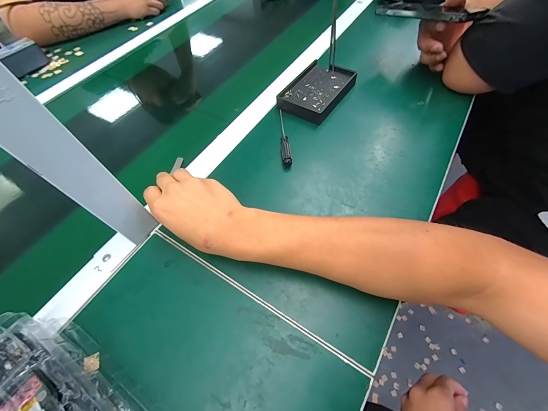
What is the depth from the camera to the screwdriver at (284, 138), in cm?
40.4
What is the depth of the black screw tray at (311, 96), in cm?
45.6
